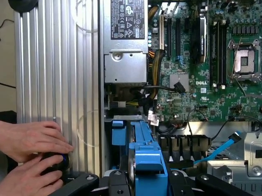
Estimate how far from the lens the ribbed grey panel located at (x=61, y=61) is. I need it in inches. 16.5 inches.
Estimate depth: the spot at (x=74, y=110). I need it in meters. 0.421 meters.
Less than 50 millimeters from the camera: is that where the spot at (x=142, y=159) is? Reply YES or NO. NO.
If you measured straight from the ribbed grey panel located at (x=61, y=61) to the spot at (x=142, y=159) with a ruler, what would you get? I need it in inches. 15.5 inches.
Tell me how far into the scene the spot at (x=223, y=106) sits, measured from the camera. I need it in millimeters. 387 millimeters.
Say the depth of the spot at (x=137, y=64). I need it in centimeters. 24.2 centimeters.
